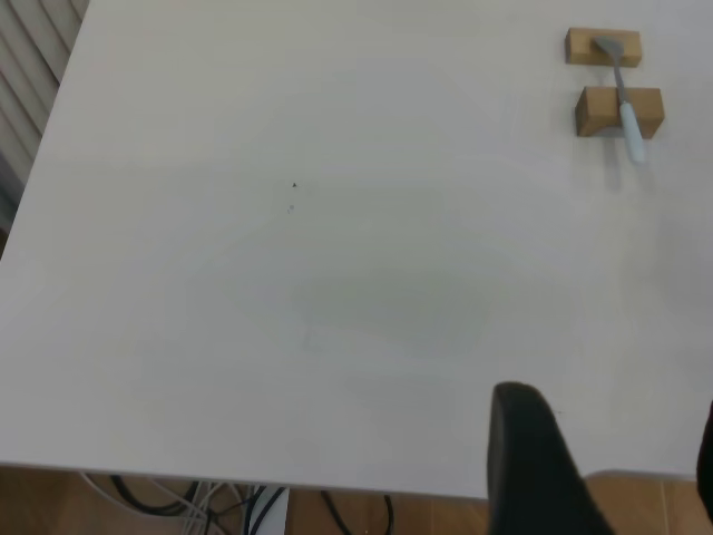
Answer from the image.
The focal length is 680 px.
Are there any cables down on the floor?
Yes, there are.
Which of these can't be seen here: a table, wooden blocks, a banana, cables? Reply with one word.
Banana
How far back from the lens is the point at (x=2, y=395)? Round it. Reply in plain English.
Maybe 47 cm.
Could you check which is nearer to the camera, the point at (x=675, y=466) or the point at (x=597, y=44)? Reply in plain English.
The point at (x=675, y=466) sits closer.
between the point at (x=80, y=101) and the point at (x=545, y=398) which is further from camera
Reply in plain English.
The more distant is the point at (x=80, y=101).
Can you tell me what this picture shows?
A mostly bare white table holds two brown blocks with a pale-handled utensil resting on them, with dark gripper parts in the foreground and cables on the floor below.
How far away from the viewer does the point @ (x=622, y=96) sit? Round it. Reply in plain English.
Roughly 54 cm from the viewpoint.
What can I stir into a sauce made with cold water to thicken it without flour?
Cornstarch
